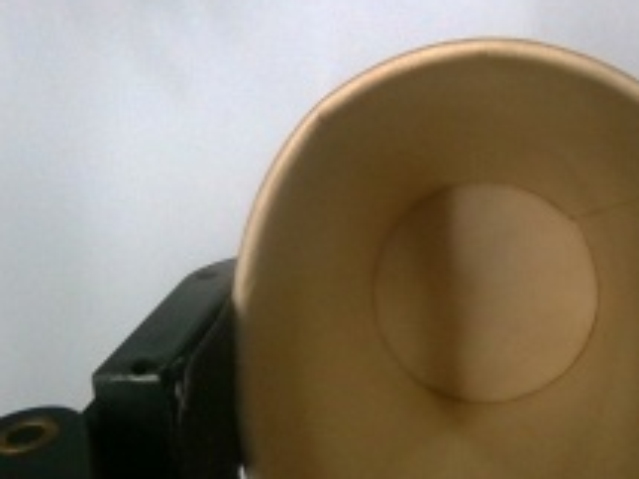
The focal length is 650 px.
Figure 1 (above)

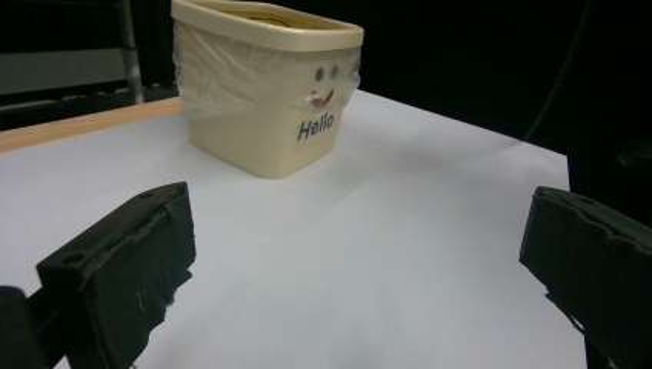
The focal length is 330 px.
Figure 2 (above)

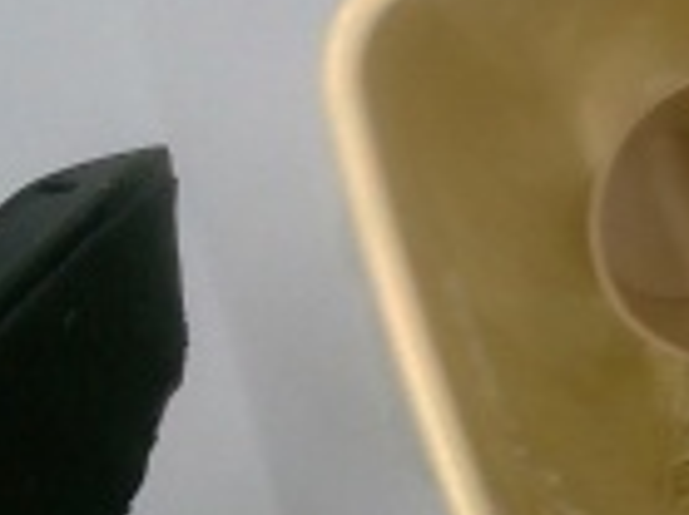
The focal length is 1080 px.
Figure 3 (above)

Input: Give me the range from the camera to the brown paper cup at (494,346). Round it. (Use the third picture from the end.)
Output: 0.14 metres
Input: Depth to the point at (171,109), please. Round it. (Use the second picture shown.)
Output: 0.52 metres
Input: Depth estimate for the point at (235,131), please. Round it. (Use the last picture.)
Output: 0.36 metres
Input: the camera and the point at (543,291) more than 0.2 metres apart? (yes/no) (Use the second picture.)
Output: Yes
